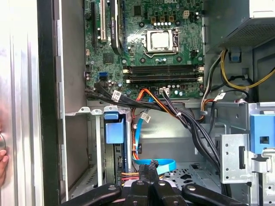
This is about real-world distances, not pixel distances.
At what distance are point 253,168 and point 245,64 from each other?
0.24 metres

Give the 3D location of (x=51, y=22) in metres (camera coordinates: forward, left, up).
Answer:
(0.198, 0.102, 0.098)

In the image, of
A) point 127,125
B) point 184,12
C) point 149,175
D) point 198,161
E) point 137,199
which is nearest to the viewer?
point 137,199

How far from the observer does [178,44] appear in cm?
34.9

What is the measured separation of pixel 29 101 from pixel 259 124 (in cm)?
42.8

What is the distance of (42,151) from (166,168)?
14.4 cm

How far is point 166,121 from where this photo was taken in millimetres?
371

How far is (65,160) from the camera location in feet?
0.68

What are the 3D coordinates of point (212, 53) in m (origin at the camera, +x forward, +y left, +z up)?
(0.354, -0.158, 0.109)

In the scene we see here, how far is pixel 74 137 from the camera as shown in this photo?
292 millimetres

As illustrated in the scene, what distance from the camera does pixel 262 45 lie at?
330mm

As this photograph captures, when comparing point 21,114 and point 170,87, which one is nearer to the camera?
point 170,87

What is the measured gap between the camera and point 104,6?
345 millimetres

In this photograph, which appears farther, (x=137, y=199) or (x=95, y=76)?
(x=95, y=76)

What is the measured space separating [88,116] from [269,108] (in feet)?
1.03

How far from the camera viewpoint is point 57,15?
204 millimetres

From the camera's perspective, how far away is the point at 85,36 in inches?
14.03

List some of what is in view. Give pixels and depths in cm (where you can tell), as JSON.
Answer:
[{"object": "disk", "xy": [114, 129], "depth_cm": 21.6}, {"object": "cable", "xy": [165, 166]}]
